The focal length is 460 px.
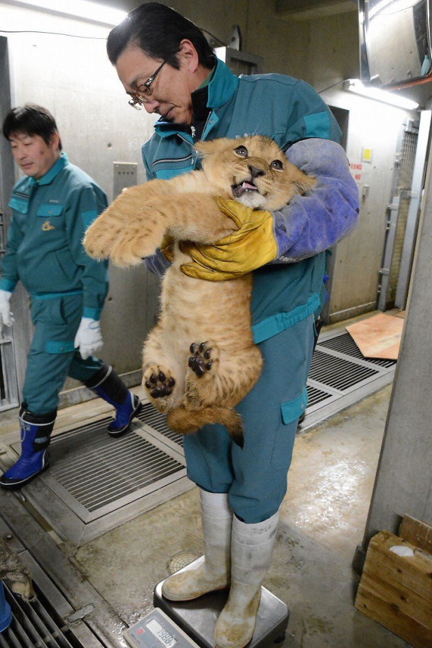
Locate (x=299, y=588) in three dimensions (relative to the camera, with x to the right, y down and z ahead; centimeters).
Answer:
(41, 128, 223)

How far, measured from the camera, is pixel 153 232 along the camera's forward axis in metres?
1.07

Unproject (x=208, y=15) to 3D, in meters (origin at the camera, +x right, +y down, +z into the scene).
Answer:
(-0.06, -2.62, 3.88)

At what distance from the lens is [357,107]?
547cm

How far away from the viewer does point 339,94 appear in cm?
520

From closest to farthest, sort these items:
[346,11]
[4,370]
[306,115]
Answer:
1. [306,115]
2. [4,370]
3. [346,11]

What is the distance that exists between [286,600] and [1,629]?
4.10ft

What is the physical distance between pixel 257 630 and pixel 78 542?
1.09 metres

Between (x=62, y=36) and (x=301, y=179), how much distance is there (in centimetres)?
275

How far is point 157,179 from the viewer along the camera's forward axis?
125 centimetres

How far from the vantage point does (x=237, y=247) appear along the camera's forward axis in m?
1.18

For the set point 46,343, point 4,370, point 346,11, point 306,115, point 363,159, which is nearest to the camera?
point 306,115

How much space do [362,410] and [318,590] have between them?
205 centimetres

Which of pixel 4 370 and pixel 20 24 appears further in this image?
pixel 4 370

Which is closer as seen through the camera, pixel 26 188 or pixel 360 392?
pixel 26 188

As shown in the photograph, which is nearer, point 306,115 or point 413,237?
point 306,115

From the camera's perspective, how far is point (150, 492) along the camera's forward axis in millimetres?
2846

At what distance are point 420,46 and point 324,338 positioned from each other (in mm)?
4388

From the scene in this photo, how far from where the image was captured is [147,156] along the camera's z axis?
5.92 feet

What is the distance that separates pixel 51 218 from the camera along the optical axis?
2.80 metres

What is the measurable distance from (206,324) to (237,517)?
0.77 metres

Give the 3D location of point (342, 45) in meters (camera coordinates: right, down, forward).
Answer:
(1.43, -3.13, 5.11)

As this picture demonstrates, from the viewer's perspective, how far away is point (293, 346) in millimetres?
1542
